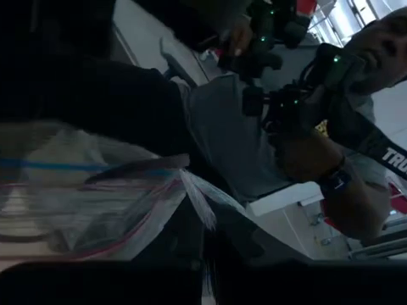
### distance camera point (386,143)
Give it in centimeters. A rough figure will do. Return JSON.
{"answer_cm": 44}

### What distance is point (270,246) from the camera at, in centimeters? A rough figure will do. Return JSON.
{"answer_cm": 7}

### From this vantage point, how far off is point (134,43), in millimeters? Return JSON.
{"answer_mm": 2660}

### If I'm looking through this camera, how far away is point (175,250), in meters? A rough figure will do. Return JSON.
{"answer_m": 0.06}

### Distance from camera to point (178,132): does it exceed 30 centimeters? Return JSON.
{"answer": true}

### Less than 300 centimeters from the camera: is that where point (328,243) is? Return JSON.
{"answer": false}

